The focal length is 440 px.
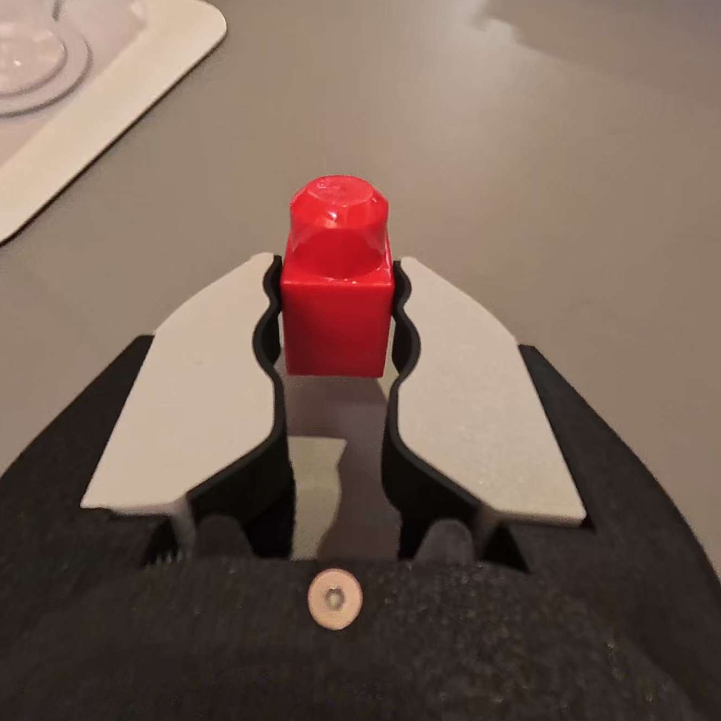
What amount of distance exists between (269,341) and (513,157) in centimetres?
21.2

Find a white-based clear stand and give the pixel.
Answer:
[41,88]

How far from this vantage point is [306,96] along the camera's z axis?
0.797ft

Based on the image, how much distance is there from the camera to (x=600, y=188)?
0.791 ft

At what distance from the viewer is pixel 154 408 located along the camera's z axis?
0.252 ft

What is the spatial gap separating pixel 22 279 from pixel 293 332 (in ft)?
0.481

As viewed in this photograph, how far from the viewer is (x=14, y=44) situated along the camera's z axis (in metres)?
0.219

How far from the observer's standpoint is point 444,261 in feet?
0.701

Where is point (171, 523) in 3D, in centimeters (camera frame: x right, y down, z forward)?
(-2.7, 2.2, 6.5)

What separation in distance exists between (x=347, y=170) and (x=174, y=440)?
0.640ft

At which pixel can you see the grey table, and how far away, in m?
[496, 168], 0.238 m

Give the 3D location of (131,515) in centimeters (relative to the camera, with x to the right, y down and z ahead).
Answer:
(-3.2, 2.1, 6.4)

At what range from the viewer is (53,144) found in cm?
20.8

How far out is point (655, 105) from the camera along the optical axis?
27.0cm

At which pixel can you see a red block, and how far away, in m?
[334, 304], 0.121 m

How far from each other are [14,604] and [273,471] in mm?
35

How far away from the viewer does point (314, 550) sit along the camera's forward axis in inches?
6.57

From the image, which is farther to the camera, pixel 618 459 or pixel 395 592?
pixel 618 459
